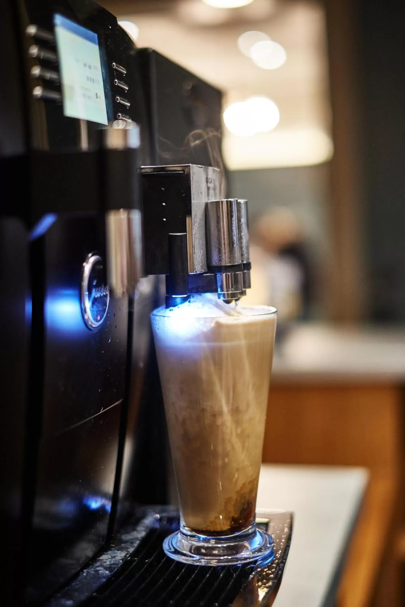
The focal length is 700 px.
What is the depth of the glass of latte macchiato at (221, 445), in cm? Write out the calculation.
Edge pixels: (212, 294), (212, 564)
Real span ≈ 23.5 cm
Apparent span = 564 - 294 = 270 px
Depth = focal length · real span / apparent span = 700 · 23.5 / 270 = 60.9 cm
